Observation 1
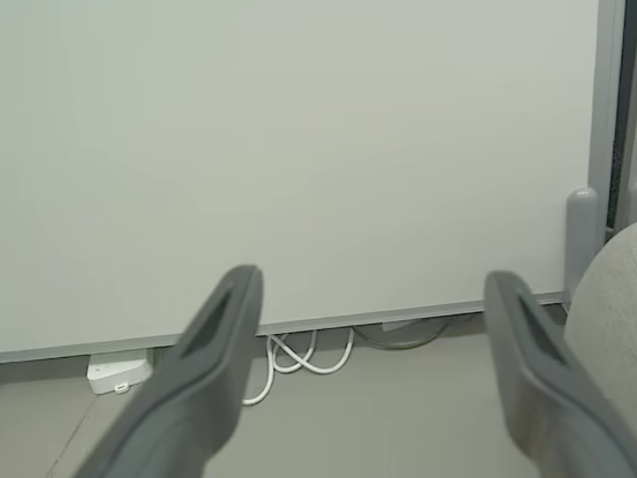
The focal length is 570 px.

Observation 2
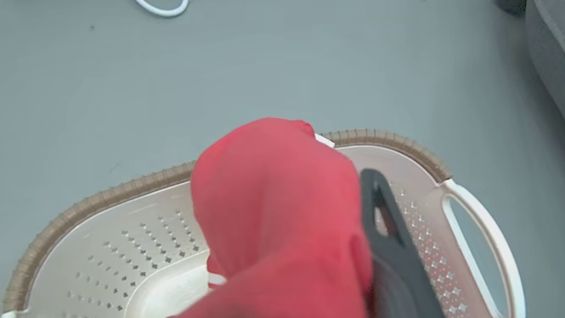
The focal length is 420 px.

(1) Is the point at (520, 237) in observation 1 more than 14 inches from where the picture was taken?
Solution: Yes.
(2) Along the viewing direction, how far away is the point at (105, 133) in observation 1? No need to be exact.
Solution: 28 inches.
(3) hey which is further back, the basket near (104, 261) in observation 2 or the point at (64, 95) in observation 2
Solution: The point at (64, 95) in observation 2.
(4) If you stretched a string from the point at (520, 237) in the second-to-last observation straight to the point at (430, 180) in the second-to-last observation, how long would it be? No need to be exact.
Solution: 6 inches.
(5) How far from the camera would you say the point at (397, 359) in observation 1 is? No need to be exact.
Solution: 33 inches.
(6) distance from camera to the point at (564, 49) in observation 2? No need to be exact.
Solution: 16 inches.
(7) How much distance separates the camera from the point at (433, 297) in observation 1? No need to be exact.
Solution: 31 inches.
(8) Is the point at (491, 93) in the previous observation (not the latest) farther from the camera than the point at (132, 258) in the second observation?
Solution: Yes.
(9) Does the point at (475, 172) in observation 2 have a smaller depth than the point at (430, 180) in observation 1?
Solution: Yes.
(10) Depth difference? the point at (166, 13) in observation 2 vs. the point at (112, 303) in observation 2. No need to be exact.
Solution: 7 inches.
